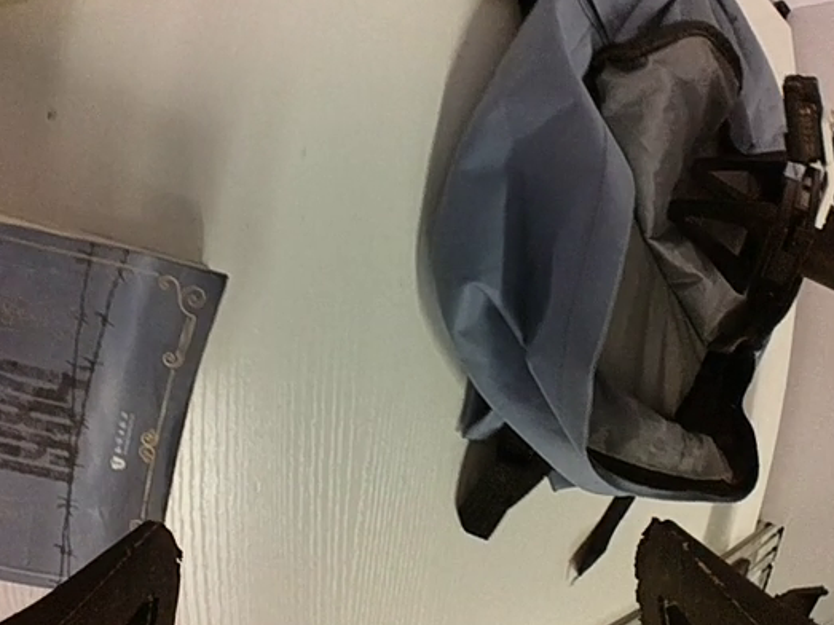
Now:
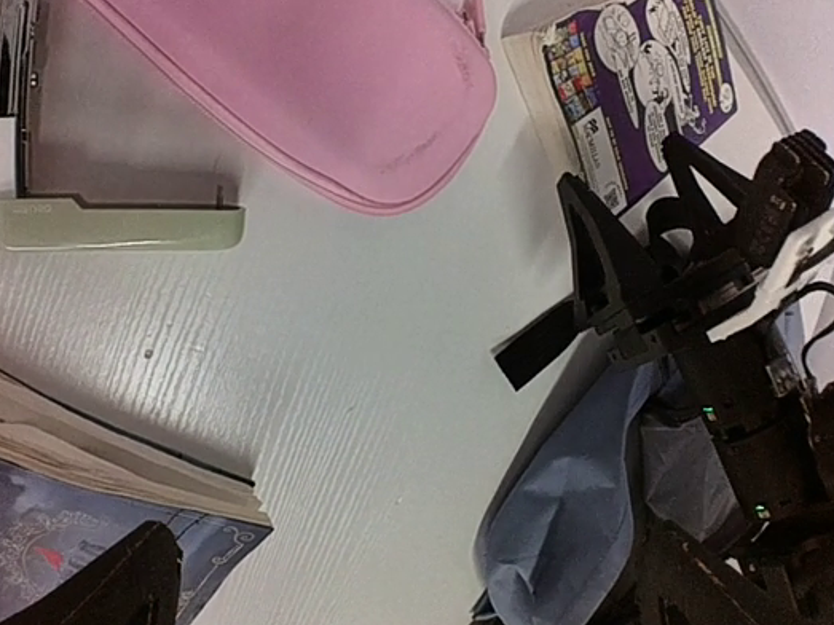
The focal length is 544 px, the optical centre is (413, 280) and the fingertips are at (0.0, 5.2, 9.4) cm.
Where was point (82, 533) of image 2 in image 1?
out of view
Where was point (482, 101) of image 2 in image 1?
out of view
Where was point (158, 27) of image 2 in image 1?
out of view
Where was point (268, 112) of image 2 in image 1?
out of view
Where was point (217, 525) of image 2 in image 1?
[148, 275]
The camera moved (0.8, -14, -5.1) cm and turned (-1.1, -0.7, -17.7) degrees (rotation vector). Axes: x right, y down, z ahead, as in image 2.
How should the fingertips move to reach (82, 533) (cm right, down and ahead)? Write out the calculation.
In image 1: out of view, so can't triangulate
Depth ≈ 19.3 cm
Right of the camera ≈ -14.8 cm
Down from the camera ≈ 11.3 cm
From the fingertips = (right, down, depth) − fingertips = (-14.8, 11.3, 19.3) − (0.0, 5.2, 9.4) = (-14.8, 6.1, 9.9) cm
Between the fingers? no
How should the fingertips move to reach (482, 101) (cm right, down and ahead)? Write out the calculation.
In image 1: out of view, so can't triangulate
Depth ≈ 22.8 cm
Right of the camera ≈ 3.0 cm
Down from the camera ≈ -7.8 cm
From the fingertips = (right, down, depth) − fingertips = (3.0, -7.8, 22.8) − (0.0, 5.2, 9.4) = (3.0, -13.0, 13.4) cm
Between the fingers? no
